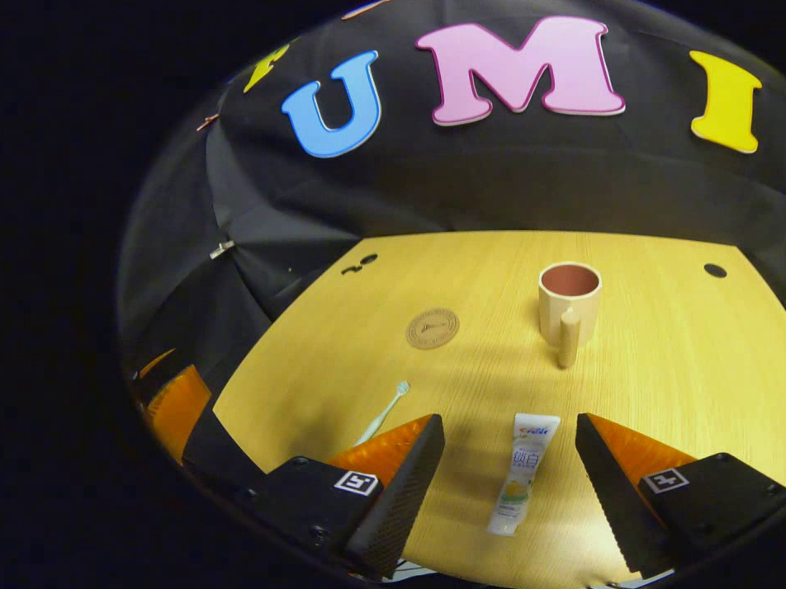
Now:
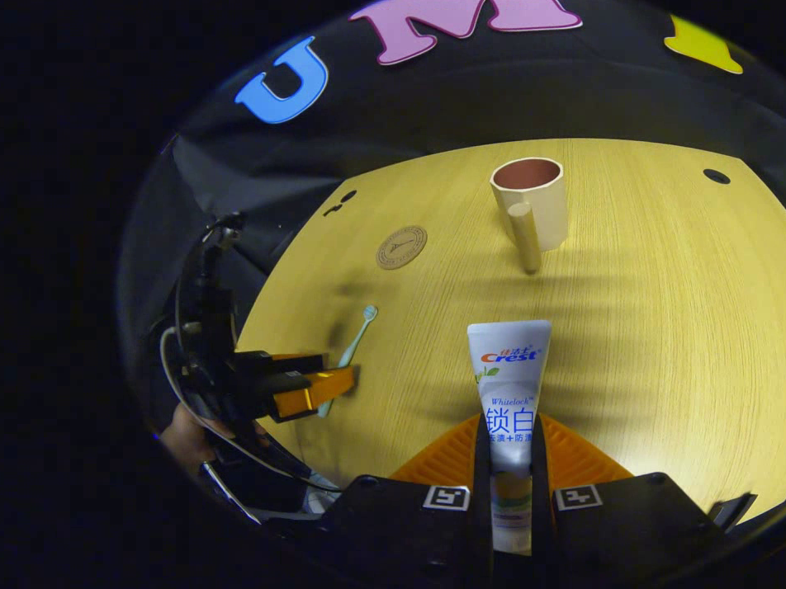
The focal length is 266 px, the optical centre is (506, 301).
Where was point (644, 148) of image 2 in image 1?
[653, 246]
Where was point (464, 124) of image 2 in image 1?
[495, 209]
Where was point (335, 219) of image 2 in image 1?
[355, 281]
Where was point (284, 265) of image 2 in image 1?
[294, 315]
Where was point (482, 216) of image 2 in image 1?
[513, 309]
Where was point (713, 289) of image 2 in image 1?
[712, 376]
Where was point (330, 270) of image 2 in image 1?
[351, 334]
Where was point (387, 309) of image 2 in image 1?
[420, 388]
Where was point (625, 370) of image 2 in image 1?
hidden
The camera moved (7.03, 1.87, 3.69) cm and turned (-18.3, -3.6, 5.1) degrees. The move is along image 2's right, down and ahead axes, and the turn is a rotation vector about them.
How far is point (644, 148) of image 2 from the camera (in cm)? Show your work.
In image 1: (653, 246)
Lens distortion: too large to triangulate
Depth by eye ~ 40.9 cm
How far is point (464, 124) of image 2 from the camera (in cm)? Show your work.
In image 1: (495, 209)
Lens distortion: too large to triangulate
Depth by eye ~ 45.9 cm
